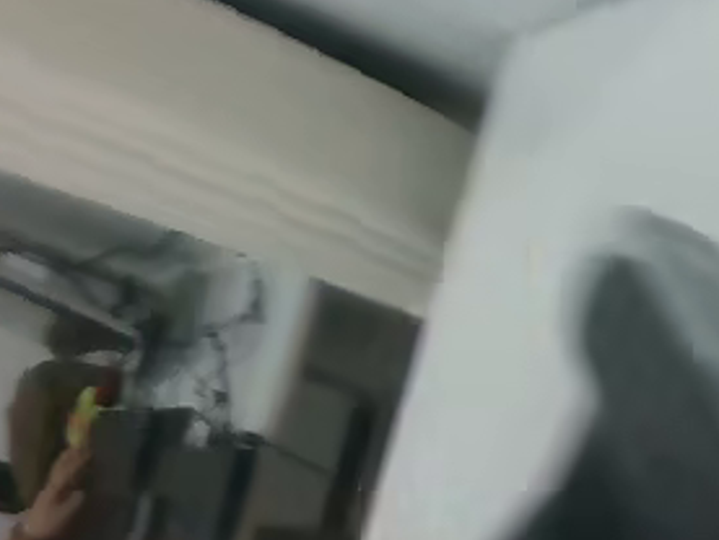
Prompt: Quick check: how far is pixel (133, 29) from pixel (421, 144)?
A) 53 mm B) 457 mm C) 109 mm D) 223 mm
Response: D

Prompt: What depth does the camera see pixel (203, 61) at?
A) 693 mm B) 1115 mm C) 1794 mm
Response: B

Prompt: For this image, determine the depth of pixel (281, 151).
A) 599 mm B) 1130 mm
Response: B

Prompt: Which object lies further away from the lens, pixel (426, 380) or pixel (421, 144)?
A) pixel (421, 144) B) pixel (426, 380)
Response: A

